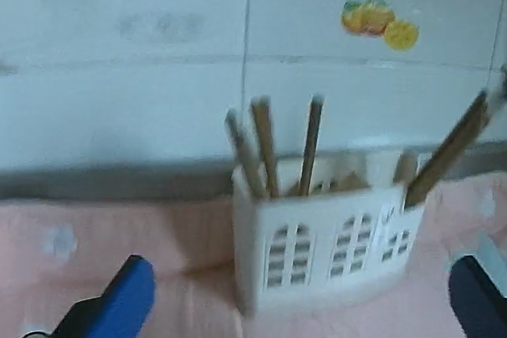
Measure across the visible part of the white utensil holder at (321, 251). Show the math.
Physical span ≈ 15.5 cm
Opposite edges: (321, 156), (335, 305)
Span in pixels = √((335 - 321)² + (305 - 156)²) = 150 px
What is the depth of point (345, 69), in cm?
43.3
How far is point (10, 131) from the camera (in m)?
0.339
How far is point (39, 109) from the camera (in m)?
0.343
